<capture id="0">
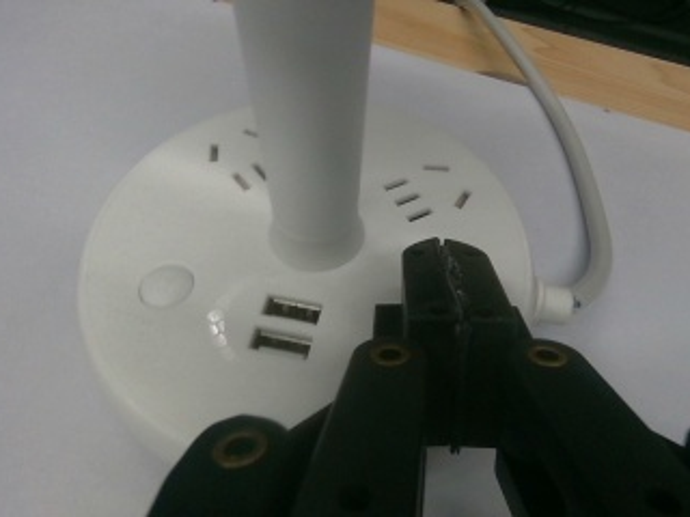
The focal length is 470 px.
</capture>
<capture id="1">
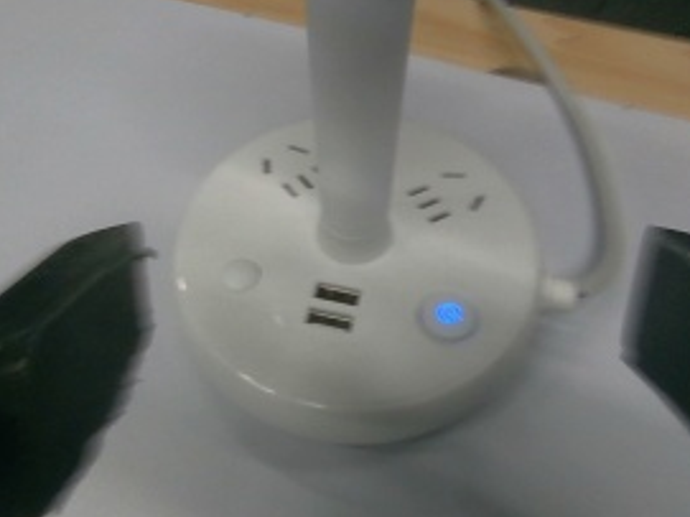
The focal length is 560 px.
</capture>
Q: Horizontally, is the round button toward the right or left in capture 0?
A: left
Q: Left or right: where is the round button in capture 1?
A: right
